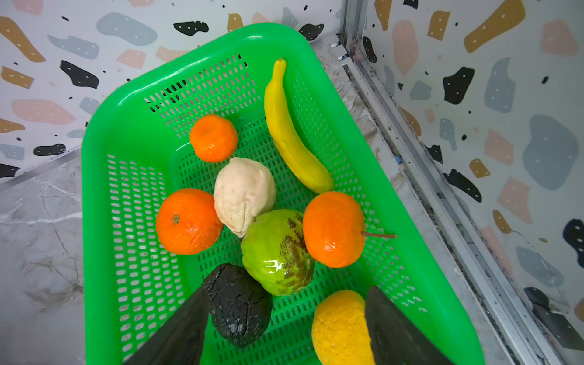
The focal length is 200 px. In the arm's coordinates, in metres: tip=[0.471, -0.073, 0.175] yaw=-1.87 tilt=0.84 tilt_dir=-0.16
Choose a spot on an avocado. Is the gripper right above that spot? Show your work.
Avocado: at (240, 303)
Going straight down, the gripper lands at: (305, 281)
Gap right in the image ≈ -0.060 m
Gap up in the image ≈ -0.017 m
Image right, in the arm's axes = (cos(yaw), sin(yaw)) = (cos(-1.87), sin(-1.87)) = (-0.295, -0.956)
Image up, in the arm's axes = (-sin(yaw), cos(yaw)) = (0.956, -0.295)
Move = gap right × image right + gap up × image up = -0.060 × (-0.295, -0.956) + (-0.017) × (0.956, -0.295) = (0.001, 0.062) m
New position = tip + move = (0.471, -0.073) + (0.001, 0.062) = (0.472, -0.011) m
Length of the move = √(0.001² + 0.062²) = 0.062 m
Lined up (within 0.02 m)? 0.062 ≥ 0.02, so no
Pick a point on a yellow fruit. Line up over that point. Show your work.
Yellow fruit: at (339, 326)
Going straight down, the gripper lands at: (305, 281)
Gap right in the image ≈ 0.027 m
Gap up in the image ≈ -0.030 m
Image right, in the arm's axes = (cos(yaw), sin(yaw)) = (cos(-1.87), sin(-1.87)) = (-0.295, -0.956)
Image up, in the arm's axes = (-sin(yaw), cos(yaw)) = (0.956, -0.295)
Move = gap right × image right + gap up × image up = 0.027 × (-0.295, -0.956) + (-0.030) × (0.956, -0.295) = (-0.037, -0.017) m
New position = tip + move = (0.471, -0.073) + (-0.037, -0.017) = (0.434, -0.090) m
Length of the move = √((-0.037)² + (-0.017)²) = 0.041 m
Lined up before moving (within 0.02 m)? 0.041 ≥ 0.02, so no
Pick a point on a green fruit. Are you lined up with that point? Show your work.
Green fruit: at (276, 252)
Going straight down, the gripper lands at: (305, 281)
Gap right in the image ≈ -0.022 m
Gap up in the image ≈ 0.023 m
Image right, in the arm's axes = (cos(yaw), sin(yaw)) = (cos(-1.87), sin(-1.87)) = (-0.295, -0.956)
Image up, in the arm's axes = (-sin(yaw), cos(yaw)) = (0.956, -0.295)
Move = gap right × image right + gap up × image up = -0.022 × (-0.295, -0.956) + 0.023 × (0.956, -0.295) = (0.028, 0.014) m
New position = tip + move = (0.471, -0.073) + (0.028, 0.014) = (0.499, -0.059) m
Length of the move = √(0.028² + 0.014²) = 0.031 m
Lined up (within 0.02 m)? 0.031 ≥ 0.02, so no
